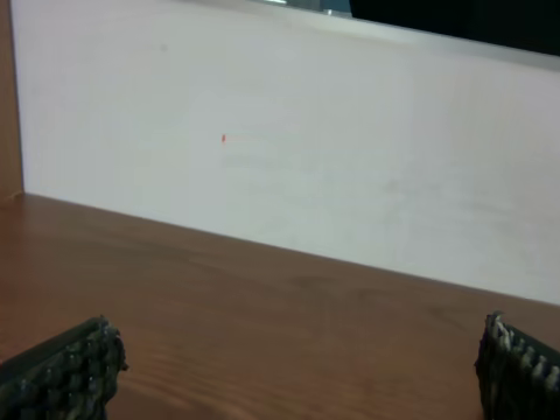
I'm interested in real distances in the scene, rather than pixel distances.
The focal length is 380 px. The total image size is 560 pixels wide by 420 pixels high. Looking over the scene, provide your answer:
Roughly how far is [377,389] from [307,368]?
0.07m

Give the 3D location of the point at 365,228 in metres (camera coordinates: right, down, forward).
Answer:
(0.141, 0.030, 0.617)

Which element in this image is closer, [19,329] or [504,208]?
[19,329]

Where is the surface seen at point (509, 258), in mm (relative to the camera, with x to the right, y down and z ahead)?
(376, 79, 595)

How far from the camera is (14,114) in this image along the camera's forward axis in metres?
0.65

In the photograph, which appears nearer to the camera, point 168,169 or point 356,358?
point 356,358

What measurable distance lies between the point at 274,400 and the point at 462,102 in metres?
0.47

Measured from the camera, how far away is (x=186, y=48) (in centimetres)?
58.0

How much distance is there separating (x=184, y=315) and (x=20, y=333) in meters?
0.16

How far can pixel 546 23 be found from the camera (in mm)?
527

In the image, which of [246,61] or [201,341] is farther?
[246,61]

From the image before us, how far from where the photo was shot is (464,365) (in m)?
0.43

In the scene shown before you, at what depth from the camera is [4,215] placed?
608 millimetres

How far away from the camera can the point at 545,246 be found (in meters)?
0.58

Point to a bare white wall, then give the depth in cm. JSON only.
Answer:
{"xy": [396, 175], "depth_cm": 58.4}

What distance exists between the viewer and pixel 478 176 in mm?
565

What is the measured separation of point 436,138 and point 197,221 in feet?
1.35

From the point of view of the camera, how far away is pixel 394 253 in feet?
2.04
